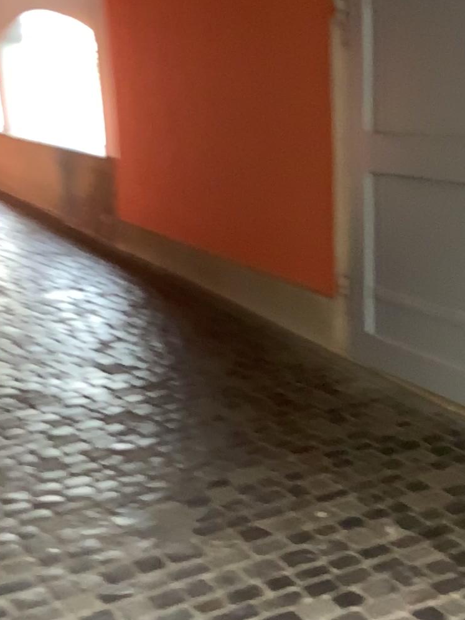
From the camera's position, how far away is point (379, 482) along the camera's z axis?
3.24 metres

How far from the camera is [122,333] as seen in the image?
4.92 meters

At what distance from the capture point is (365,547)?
282cm

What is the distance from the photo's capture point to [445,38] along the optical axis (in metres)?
3.54

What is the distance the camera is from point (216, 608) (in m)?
2.54

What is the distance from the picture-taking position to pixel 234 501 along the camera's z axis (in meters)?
3.15

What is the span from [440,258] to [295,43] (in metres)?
1.37

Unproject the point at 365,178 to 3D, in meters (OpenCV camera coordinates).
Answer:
(0.56, -0.55, 4.14)

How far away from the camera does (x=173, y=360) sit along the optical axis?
177 inches

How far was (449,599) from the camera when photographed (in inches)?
99.7

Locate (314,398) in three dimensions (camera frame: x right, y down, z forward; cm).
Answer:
(33, 36, 400)

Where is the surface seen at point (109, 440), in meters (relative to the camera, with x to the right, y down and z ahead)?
(-0.45, 0.48, 3.65)

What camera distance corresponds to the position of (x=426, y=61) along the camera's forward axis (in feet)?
12.0
